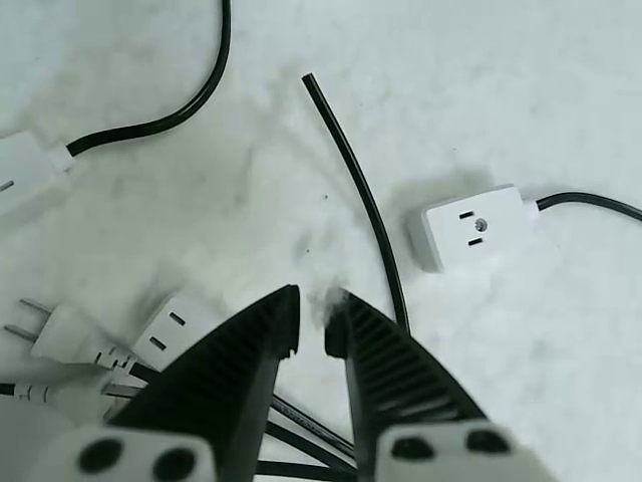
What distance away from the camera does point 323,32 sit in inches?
8.51

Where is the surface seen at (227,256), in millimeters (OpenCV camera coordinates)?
(-46, 7, 202)

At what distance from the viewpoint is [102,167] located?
201mm

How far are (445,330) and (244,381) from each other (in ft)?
0.441

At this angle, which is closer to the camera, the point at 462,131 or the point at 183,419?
the point at 183,419

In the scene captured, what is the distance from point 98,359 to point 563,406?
0.206 meters

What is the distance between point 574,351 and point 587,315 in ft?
0.060

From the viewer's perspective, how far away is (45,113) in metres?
0.200

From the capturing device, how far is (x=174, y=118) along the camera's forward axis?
20.1cm

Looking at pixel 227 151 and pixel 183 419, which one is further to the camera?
pixel 227 151

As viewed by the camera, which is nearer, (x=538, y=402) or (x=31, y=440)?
(x=31, y=440)

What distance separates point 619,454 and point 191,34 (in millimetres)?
279

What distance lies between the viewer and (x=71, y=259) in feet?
0.642

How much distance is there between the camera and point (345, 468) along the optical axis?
19.5 cm

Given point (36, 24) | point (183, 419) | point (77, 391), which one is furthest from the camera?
point (36, 24)

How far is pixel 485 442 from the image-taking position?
0.247 feet

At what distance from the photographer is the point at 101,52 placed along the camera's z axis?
0.205m

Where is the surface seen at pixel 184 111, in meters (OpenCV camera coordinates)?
(-0.065, -0.058, 0.202)

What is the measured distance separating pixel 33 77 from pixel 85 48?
1.03 inches

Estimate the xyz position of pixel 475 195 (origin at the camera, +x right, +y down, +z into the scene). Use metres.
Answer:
(0.063, -0.020, 0.195)

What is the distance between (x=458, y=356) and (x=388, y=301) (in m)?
0.041

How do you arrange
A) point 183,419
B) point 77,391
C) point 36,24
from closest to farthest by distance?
point 183,419, point 77,391, point 36,24

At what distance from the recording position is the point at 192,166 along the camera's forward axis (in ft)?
0.671
